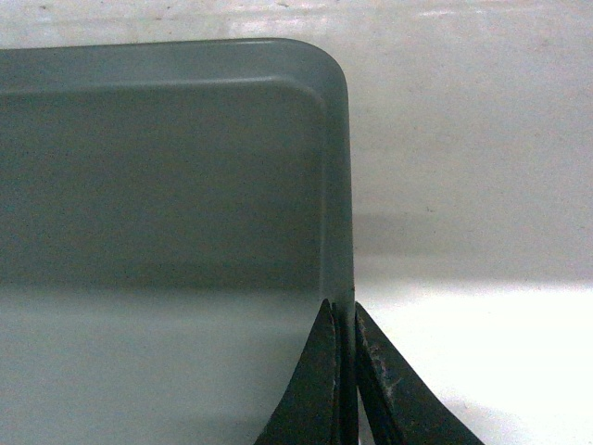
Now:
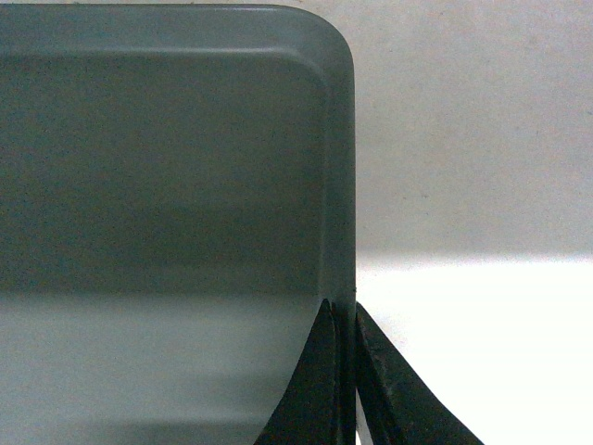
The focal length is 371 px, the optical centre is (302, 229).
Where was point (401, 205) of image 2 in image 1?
[401, 214]
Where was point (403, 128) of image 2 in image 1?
[402, 130]
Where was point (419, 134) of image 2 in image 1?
[420, 137]
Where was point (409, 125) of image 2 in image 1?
[408, 127]
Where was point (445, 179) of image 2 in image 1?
[452, 185]
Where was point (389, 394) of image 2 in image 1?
on the gripper
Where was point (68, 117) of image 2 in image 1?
out of view
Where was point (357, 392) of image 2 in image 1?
on the gripper
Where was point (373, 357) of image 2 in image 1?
on the gripper
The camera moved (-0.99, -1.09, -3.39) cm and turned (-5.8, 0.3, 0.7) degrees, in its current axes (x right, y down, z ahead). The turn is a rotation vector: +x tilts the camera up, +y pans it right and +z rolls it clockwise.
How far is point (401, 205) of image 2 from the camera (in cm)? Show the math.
In image 1: (401, 214)
Lens distortion: small
With the camera's turn undone = (401, 214) rotated by (5.8, -0.3, -0.7) degrees = (399, 175)
Disparity in y = 175 − 205 = -30 px
Pixels from centre = 175 − 229 = -54 px
Depth = (focal length × move down − pixels from centre × move ahead) / disparity = (371 × (-1.09) − (-54) × (-3.39)) / (-30) = (-404.39 − 183.06) / (-30) = -587.45 / (-30) = 19.6 cm
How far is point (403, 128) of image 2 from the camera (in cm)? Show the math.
In image 1: (402, 130)
Lens distortion: small
With the camera's turn undone = (402, 130) rotated by (5.8, -0.3, -0.7) degrees = (402, 87)
Disparity in y = 87 − 128 = -41 px
Pixels from centre = 87 − 229 = -142 px
Depth = (focal length × move down − pixels from centre × move ahead) / disparity = (371 × (-1.09) − (-142) × (-3.39)) / (-41) = (-404.39 − 481.38) / (-41) = -885.77 / (-41) = 21.6 cm
